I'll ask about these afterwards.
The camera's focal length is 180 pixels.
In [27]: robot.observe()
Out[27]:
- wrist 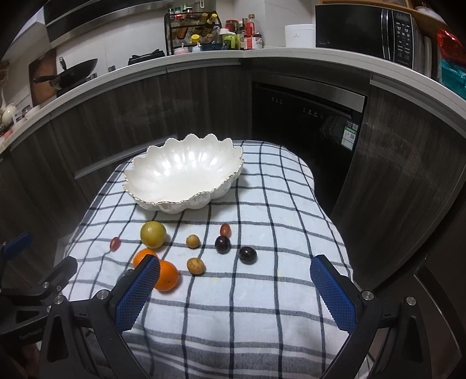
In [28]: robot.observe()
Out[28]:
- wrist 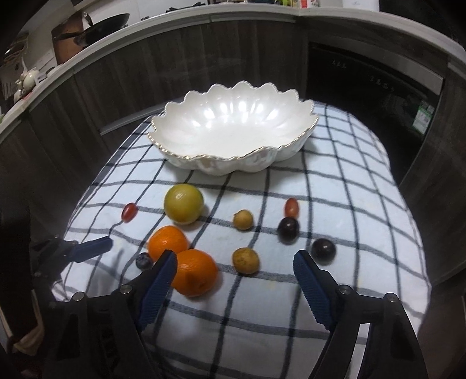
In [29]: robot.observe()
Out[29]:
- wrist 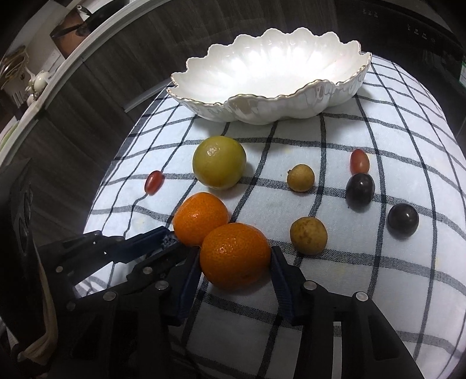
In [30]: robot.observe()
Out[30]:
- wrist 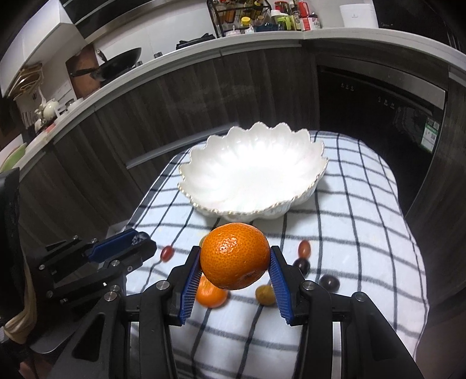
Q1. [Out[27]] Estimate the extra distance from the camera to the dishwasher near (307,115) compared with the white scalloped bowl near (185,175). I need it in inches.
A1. around 4.7 inches

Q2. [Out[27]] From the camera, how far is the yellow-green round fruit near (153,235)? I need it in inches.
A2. around 10.9 inches

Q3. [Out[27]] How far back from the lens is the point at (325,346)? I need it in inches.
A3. around 5.7 inches

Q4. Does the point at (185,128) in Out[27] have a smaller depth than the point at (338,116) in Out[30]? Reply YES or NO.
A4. NO

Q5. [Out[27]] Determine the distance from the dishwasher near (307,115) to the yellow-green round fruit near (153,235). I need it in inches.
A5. around 24.1 inches

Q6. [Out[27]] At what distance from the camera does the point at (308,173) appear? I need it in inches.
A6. around 18.1 inches

